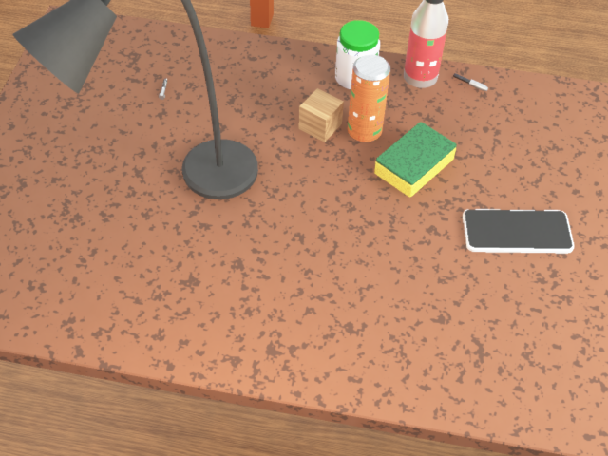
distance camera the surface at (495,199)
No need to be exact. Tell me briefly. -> Estimated at 1.3 metres.
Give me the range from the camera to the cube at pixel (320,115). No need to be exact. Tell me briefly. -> 1.3 metres.
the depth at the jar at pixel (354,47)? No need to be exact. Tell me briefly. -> Depth: 1.3 metres.
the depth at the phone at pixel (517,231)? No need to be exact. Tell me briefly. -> I'd estimate 1.2 metres.
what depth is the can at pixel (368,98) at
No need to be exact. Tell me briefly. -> Somewhere near 1.3 metres.
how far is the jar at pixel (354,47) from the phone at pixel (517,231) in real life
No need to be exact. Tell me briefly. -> Somewhere around 0.4 metres.
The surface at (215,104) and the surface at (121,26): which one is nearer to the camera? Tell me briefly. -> The surface at (215,104) is closer.
